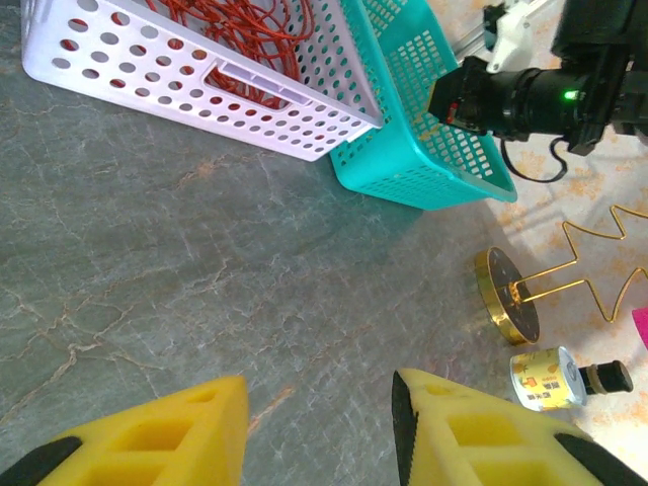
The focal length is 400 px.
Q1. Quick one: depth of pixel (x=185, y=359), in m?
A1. 0.225 metres.

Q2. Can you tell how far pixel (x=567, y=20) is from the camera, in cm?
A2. 32.4 centimetres.

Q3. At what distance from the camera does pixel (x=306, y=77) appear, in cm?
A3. 40.9 centimetres.

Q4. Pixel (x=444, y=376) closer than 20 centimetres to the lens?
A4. No.

